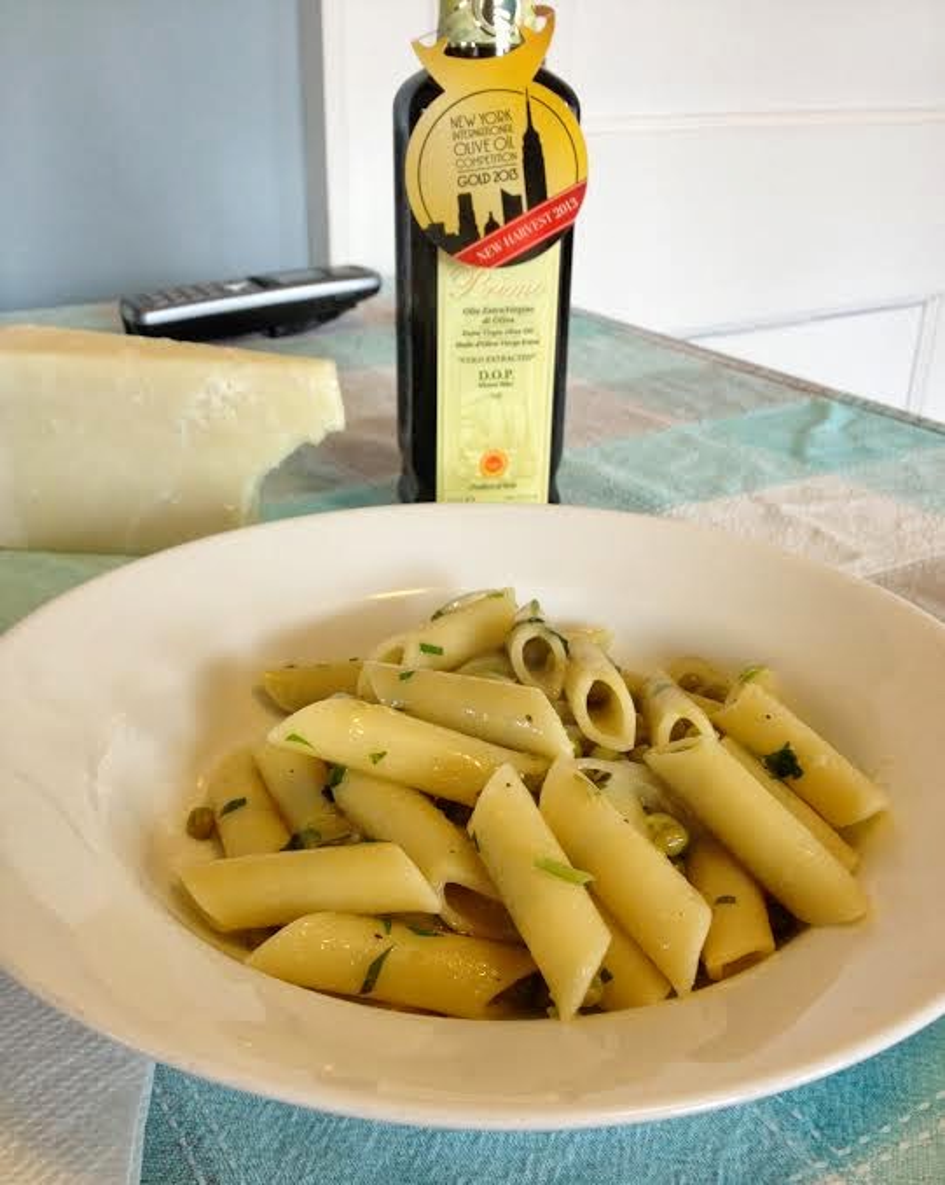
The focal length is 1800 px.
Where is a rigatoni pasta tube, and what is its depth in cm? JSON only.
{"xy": [393, 965], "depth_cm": 40.3}
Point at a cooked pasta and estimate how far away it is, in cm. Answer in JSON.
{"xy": [521, 820], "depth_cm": 41.6}
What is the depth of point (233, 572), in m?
0.49
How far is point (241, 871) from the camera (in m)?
0.41
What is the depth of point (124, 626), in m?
0.47
